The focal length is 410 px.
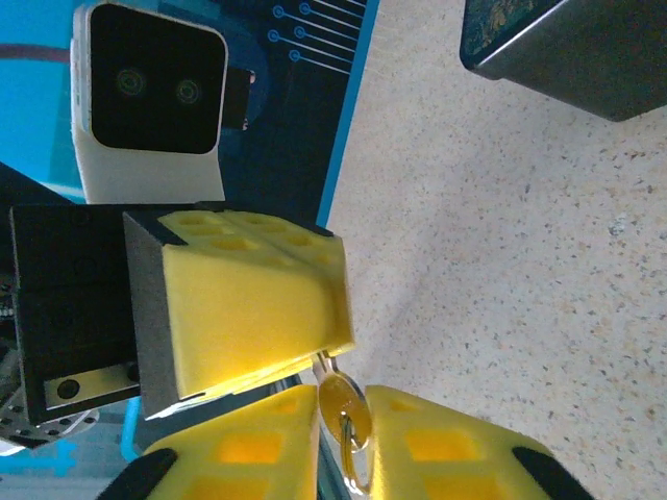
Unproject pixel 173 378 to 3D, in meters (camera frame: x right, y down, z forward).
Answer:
(-0.035, 0.027, 0.089)

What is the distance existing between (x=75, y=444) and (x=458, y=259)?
2.175 feet

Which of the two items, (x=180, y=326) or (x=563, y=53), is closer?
(x=180, y=326)

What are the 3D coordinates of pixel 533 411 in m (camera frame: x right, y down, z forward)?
(0.101, 0.081, 0.207)

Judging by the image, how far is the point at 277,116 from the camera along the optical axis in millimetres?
674

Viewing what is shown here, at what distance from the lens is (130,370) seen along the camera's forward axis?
0.136 m

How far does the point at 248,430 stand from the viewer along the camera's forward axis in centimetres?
7.1

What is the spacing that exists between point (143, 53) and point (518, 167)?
8.43 inches

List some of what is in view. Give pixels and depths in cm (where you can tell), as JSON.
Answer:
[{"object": "key", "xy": [339, 401], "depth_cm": 9.3}, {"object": "small ring", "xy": [356, 453]}]

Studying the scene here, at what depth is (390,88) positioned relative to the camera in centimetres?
48.0

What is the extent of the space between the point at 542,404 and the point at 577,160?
0.126 m

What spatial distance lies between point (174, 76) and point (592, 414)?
214mm

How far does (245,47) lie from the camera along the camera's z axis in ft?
2.099

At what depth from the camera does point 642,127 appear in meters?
0.180

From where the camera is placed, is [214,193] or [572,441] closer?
[214,193]

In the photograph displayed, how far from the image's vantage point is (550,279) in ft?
0.696

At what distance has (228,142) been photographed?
0.661 m

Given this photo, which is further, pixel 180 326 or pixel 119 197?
pixel 119 197
